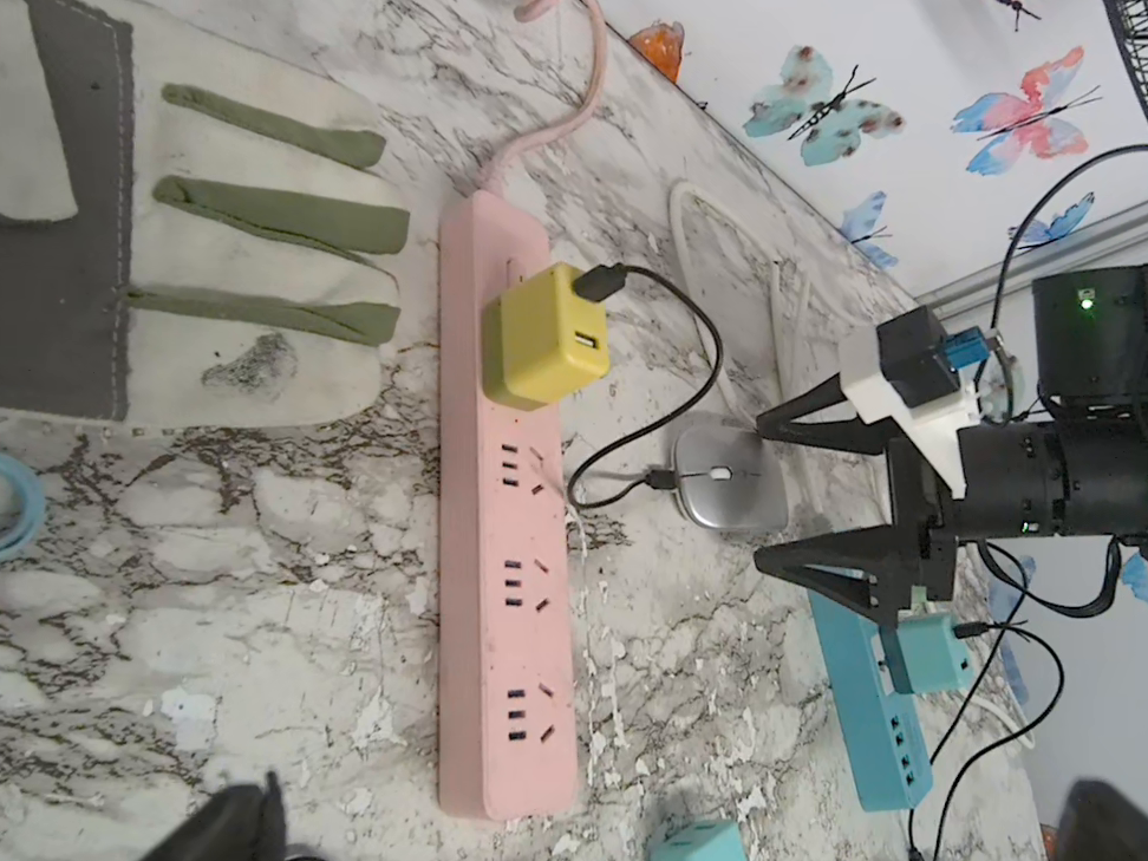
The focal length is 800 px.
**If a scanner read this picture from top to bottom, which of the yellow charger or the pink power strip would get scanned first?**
the yellow charger

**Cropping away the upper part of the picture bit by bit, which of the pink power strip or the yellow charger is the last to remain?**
the pink power strip

